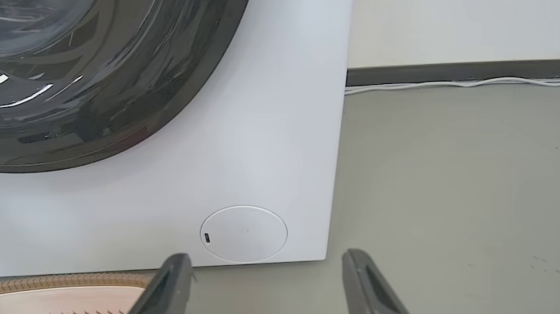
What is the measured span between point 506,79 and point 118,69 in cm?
96.4

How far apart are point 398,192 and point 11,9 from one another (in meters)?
0.59

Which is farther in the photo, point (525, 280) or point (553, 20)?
point (553, 20)

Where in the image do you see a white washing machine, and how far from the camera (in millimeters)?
(261,115), 395 millimeters

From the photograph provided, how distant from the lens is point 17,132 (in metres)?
0.35

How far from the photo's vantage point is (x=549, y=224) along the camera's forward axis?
2.010 feet

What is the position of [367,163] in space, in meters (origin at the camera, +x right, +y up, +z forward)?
(0.170, -0.015, 0.753)

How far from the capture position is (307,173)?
1.443ft

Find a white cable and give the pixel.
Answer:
(543,82)

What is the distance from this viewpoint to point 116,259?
50.4 cm

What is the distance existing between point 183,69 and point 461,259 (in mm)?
473

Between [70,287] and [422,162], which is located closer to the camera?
[70,287]

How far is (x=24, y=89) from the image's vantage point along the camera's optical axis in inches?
13.47

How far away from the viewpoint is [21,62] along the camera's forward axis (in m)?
0.34

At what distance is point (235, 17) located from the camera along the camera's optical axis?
1.065ft

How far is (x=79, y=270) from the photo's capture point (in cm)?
51.4

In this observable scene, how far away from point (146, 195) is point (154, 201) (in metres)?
0.01

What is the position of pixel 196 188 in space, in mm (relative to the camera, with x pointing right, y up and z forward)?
(-97, -36, 441)
